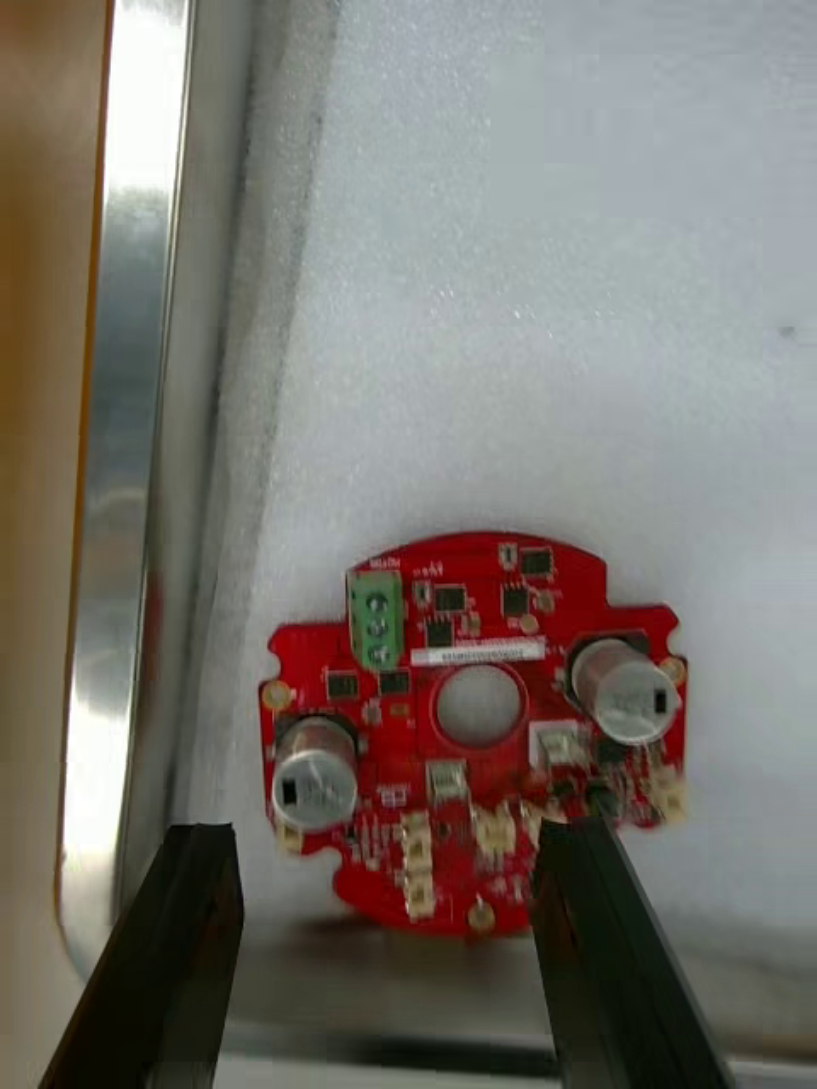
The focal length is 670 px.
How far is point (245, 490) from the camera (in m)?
0.131
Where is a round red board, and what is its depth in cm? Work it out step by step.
Location: (494, 633)
Opposite edges: (261, 735), (685, 735)
Size in pixels = 685 - 261 = 424 px
Real size ≈ 9.2 cm
Distance = focal length * real size / size in pixels = 670 * 9.2 / 424 = 14.5 cm
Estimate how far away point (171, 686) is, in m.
0.129
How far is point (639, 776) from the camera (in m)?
0.145
